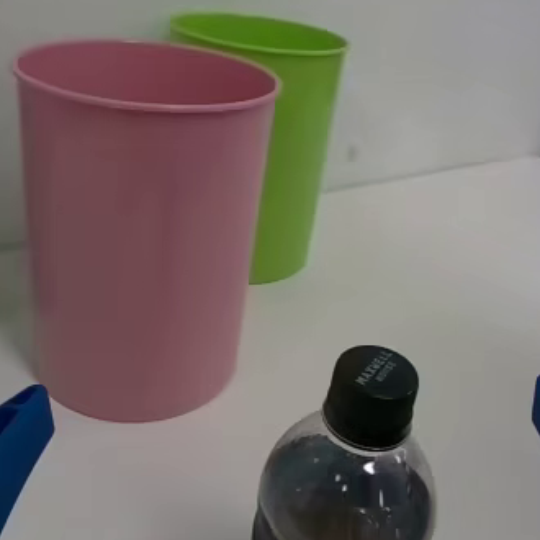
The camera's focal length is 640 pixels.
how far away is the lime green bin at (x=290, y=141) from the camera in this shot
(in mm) The camera is 555 millimetres from the lime green bin at (x=290, y=141).
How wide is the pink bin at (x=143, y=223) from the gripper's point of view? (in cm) The pink bin at (x=143, y=223): about 14.3 centimetres.
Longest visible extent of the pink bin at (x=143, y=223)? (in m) It measures roughly 0.270 metres.
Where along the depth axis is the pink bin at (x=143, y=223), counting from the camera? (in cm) I'd estimate 36.8 centimetres.
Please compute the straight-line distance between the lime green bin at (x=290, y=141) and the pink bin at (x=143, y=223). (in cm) Estimated: 21.6 centimetres.
